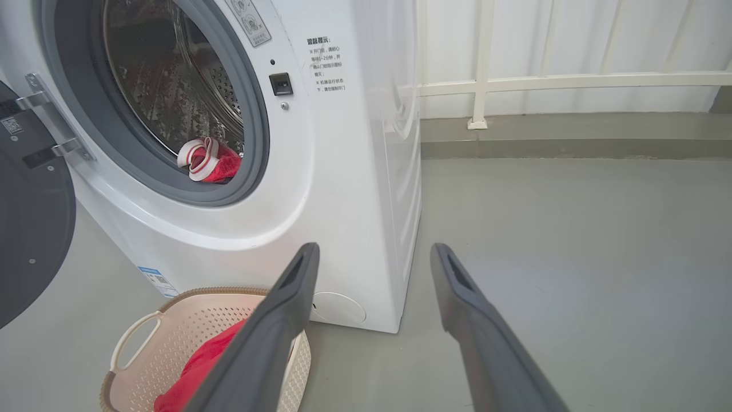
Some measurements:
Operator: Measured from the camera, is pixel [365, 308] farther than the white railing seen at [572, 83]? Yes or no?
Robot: No
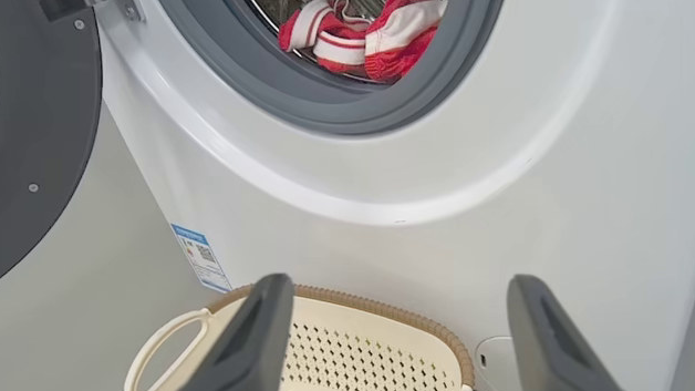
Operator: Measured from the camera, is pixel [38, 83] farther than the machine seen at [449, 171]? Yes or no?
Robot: Yes
